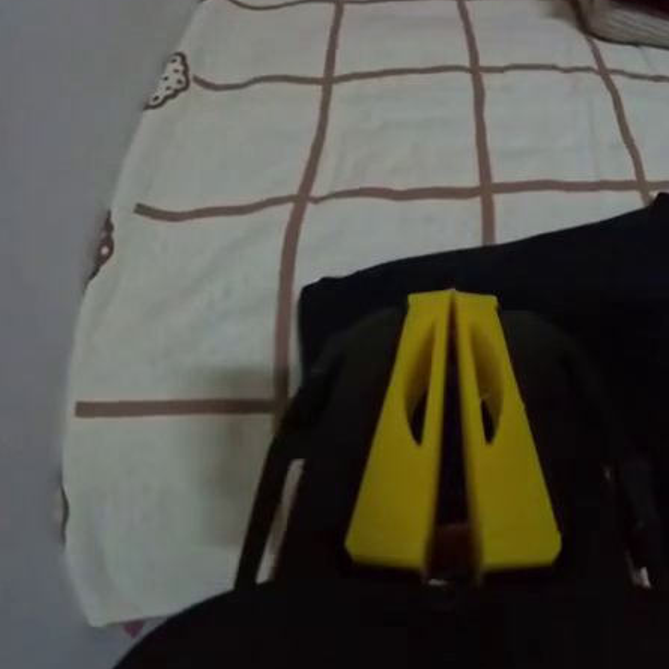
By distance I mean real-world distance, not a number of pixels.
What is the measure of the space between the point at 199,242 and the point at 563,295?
1.452 feet

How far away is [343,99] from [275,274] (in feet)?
1.00

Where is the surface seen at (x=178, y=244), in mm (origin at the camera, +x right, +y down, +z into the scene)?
(-204, -111, 527)

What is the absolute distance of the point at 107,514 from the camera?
0.44 meters

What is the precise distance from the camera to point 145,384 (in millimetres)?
469

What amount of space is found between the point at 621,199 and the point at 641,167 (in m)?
0.08

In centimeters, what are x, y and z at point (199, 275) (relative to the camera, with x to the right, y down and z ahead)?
(-16.6, -6.8, 50.7)

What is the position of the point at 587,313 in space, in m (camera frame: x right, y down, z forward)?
(0.270, -0.020, 0.398)

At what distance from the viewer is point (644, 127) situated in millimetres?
475

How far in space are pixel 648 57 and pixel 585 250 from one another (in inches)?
19.90

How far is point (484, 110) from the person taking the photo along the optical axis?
535mm

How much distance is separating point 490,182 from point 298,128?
290mm

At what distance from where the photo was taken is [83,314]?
0.49m

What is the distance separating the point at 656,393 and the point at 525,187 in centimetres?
30.4

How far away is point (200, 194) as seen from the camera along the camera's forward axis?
1.816ft

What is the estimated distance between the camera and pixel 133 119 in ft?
1.82

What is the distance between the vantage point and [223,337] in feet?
1.59

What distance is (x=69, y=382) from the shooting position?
1.535 ft

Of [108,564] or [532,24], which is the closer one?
[108,564]
